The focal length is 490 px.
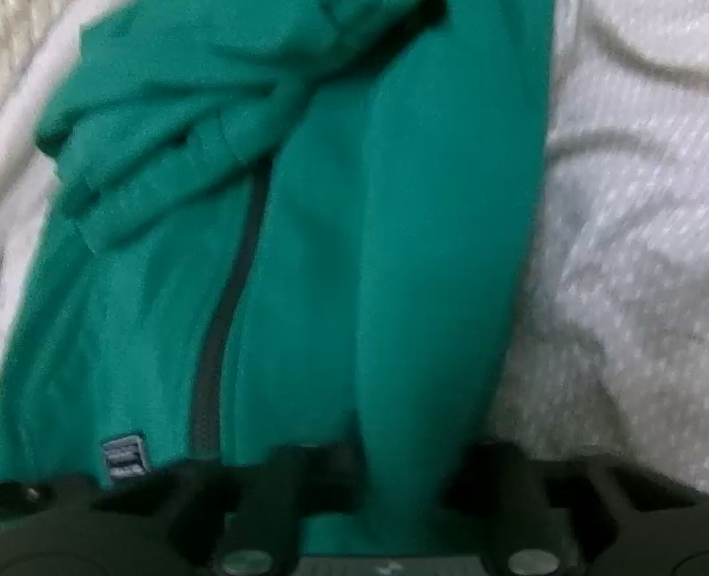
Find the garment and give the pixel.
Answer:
[319, 195]

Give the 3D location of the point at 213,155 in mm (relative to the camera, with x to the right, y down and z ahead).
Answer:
(-83, -77, 269)

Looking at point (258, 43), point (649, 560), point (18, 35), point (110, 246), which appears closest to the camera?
point (649, 560)

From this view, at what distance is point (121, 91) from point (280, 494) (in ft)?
1.075

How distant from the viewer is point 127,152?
0.948 ft

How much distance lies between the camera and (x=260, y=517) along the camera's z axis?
2.64 inches

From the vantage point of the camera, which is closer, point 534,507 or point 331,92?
point 534,507

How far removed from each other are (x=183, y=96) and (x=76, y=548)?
0.947 feet

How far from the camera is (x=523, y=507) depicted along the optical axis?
2.61 inches

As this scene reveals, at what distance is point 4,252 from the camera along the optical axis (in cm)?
49.8

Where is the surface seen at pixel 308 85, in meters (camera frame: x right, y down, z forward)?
(-0.027, -0.114, 0.258)

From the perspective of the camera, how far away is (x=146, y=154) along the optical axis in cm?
28.8

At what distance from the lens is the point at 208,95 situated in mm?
273

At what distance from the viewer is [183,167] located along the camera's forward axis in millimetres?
278

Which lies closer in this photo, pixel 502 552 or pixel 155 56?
pixel 502 552

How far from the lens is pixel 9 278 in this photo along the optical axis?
45.2 cm

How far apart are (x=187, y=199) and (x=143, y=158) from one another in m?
0.049
